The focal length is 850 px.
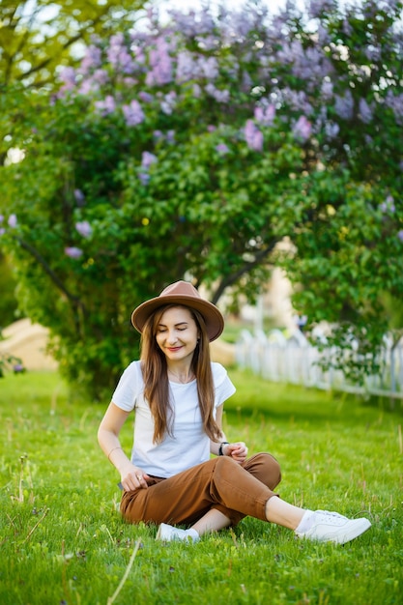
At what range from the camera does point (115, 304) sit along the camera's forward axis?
916cm

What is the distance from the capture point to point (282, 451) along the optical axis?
240 inches

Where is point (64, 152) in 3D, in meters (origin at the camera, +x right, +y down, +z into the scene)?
(-1.39, -1.52, 8.57)

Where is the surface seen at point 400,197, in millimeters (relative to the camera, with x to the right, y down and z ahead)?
(1819, -958, 7754)

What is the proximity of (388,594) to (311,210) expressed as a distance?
559 cm

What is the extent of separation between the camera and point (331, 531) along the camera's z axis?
343 centimetres

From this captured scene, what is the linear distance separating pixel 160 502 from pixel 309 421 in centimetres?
472

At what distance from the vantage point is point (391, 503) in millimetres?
4250

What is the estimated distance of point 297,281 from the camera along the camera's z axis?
7594mm

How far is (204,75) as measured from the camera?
7.84m

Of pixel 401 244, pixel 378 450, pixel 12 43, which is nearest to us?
pixel 378 450

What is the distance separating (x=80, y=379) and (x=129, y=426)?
186cm

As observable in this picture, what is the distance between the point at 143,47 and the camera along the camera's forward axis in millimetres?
8484

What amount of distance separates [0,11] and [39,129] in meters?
5.37

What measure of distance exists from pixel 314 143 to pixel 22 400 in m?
4.70

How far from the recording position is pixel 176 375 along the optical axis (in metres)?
3.98

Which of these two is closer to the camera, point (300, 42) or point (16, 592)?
point (16, 592)

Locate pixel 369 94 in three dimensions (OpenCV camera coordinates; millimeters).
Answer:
(1521, -1883, 7676)

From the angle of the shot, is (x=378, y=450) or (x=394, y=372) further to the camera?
(x=394, y=372)

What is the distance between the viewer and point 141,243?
8.51 metres

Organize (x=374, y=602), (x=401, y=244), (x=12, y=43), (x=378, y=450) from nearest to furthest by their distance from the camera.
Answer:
(x=374, y=602)
(x=378, y=450)
(x=401, y=244)
(x=12, y=43)

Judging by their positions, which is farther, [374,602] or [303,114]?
[303,114]

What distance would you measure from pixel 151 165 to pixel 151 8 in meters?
1.72
